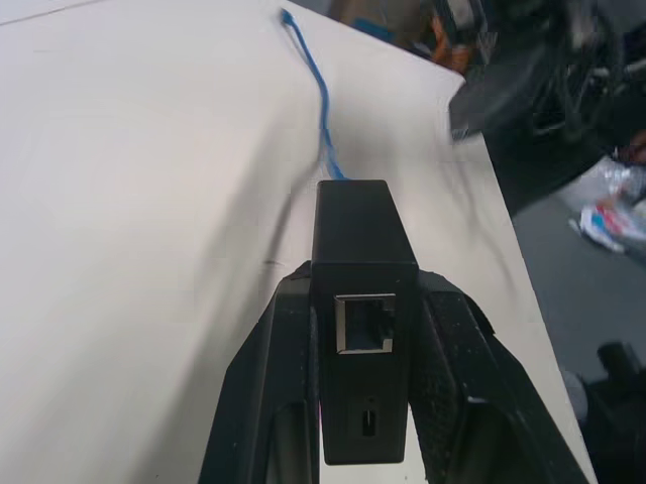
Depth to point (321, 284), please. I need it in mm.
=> 76 millimeters.
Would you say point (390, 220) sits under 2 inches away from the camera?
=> No.
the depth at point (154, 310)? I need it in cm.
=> 15.4 centimeters.
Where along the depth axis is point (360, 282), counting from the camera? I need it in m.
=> 0.075 meters.
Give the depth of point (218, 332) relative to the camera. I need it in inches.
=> 6.2 inches.
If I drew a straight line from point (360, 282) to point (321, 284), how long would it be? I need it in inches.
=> 0.3 inches.
